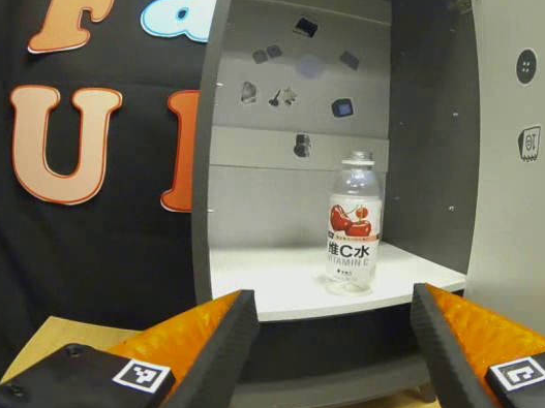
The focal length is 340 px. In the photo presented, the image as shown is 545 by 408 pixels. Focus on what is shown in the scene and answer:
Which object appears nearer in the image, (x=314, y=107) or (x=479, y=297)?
(x=479, y=297)

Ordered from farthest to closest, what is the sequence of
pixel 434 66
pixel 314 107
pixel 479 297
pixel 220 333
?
pixel 314 107 > pixel 434 66 > pixel 479 297 > pixel 220 333

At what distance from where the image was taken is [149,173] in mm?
716

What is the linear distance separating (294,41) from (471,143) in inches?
15.98

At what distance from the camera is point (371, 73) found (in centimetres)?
61.5

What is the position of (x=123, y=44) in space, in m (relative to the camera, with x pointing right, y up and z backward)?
(-0.389, 0.414, -0.670)

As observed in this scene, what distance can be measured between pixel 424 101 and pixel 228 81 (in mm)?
364

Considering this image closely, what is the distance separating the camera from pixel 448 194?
1.503ft

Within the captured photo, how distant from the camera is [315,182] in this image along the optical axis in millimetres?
634

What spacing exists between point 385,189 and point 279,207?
22.3cm

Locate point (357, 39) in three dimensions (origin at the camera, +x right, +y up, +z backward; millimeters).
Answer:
(171, 389, -595)

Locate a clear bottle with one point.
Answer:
(356, 221)

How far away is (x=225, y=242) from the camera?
624mm

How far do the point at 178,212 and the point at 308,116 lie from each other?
15.07 inches

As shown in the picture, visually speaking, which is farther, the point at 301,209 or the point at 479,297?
the point at 301,209

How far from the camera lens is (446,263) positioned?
466 mm

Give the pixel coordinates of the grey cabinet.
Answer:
(221, 107)

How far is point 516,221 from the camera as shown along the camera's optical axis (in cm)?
31.1

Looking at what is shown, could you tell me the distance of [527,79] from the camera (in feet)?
0.88
